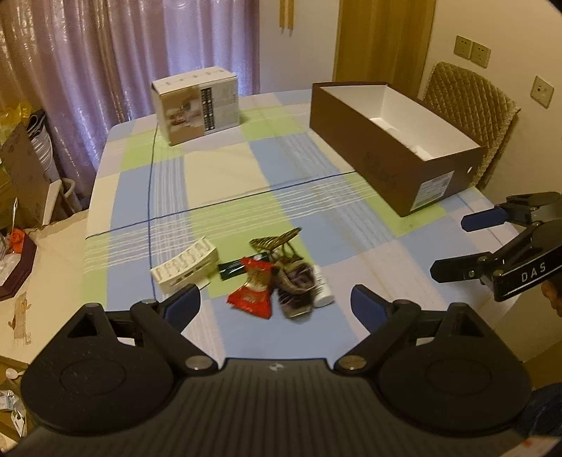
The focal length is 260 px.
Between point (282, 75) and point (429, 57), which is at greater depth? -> point (282, 75)
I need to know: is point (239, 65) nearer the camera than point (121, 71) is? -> nope
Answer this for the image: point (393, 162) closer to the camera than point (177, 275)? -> nope
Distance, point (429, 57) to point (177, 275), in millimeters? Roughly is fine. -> 1275
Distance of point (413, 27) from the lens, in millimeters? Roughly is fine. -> 741
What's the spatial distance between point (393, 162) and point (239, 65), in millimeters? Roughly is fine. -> 1408
